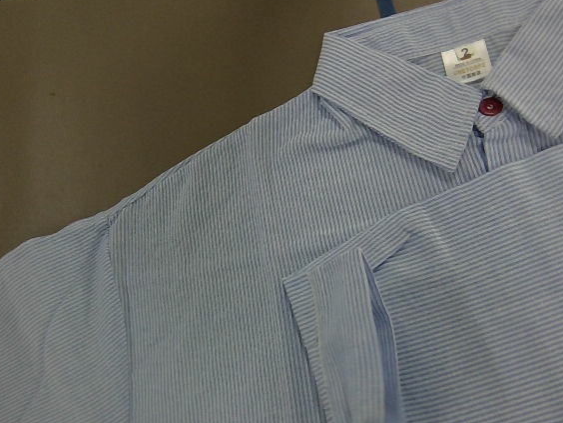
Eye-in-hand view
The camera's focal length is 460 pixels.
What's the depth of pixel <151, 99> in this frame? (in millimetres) Around 355mm
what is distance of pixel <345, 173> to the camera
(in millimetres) Around 289mm
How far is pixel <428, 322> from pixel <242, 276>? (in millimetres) Around 114mm
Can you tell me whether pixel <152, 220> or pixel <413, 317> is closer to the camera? Pixel <413, 317>
